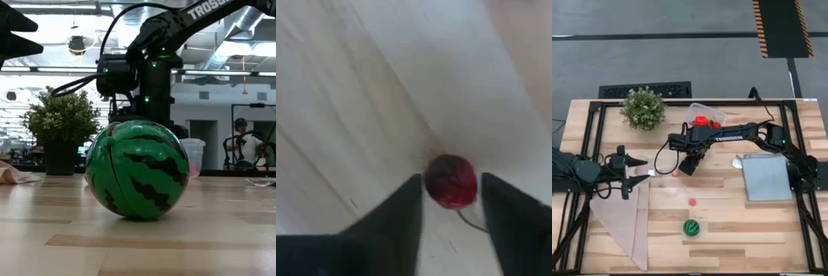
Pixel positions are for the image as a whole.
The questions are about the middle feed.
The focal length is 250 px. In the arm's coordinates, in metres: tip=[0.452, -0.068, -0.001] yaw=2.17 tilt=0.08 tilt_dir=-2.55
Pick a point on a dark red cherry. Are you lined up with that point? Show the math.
Dark red cherry: pixel (450, 181)
Going straight down, the gripper lands at: (452, 180)
Error right in the picture ≈ -0.002 m
Error up in the picture ≈ 0.004 m
Picture right, in the arm's axes = (cos(yaw), sin(yaw)) = (cos(2.17), sin(2.17)) = (-0.564, 0.826)
Picture up, in the arm's axes = (-sin(yaw), cos(yaw)) = (-0.826, -0.564)
Move = error right * picture right + error up * picture up = -0.002 * (-0.564, 0.826) + 0.004 * (-0.826, -0.564) = (-0.002, -0.004) m
Goal = tip + move = (0.452, -0.068) + (-0.002, -0.004) = (0.450, -0.072) m
Distance to move = sqrt((-0.002)^2 + (-0.004)^2) = 0.004 m
Lined up (within 0.02 m)? 0.004 < 0.02, so yes
